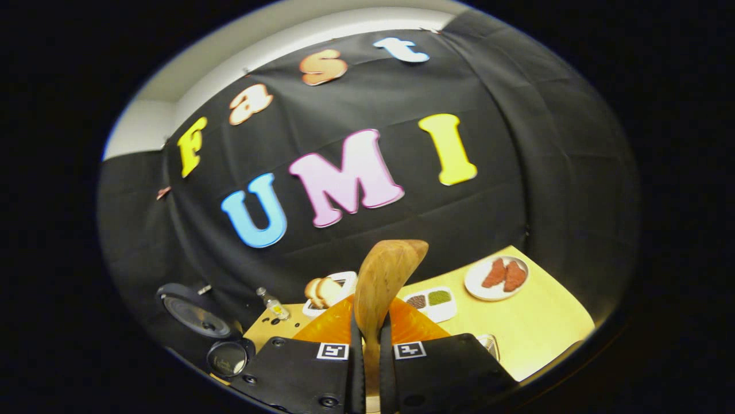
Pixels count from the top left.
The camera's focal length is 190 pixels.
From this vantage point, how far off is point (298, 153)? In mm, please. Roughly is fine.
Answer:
648
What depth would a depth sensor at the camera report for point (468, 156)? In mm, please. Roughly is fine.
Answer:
652
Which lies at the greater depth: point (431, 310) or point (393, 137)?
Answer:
point (393, 137)
